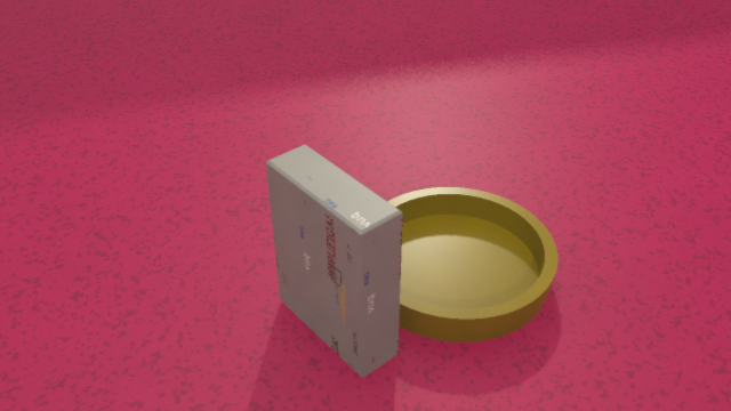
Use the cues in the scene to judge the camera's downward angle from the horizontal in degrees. 38°
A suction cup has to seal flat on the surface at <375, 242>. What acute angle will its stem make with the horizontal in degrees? 0°
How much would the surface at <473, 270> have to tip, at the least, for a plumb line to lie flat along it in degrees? 90°
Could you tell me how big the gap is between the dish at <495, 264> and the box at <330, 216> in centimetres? 0.7 cm
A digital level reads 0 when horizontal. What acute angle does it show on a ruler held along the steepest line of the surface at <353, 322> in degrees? 90°
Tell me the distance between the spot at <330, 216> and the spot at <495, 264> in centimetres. 9.0 cm
